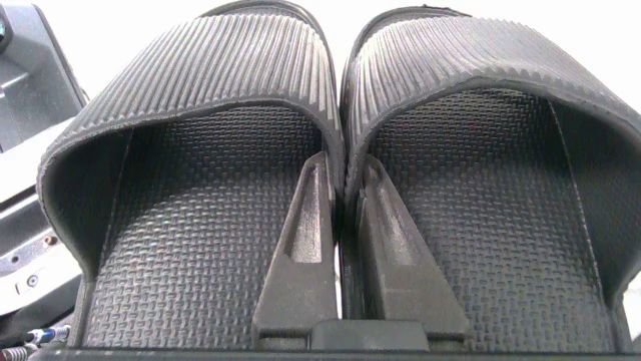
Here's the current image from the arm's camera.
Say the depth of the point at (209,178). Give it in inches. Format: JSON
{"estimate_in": 5.0}
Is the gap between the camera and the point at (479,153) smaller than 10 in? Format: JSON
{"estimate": true}
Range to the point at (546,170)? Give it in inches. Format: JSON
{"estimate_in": 5.0}
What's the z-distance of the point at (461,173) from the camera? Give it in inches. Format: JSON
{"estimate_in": 5.0}
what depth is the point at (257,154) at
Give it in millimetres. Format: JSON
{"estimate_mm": 128}
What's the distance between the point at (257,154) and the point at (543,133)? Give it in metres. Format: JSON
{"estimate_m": 0.114}
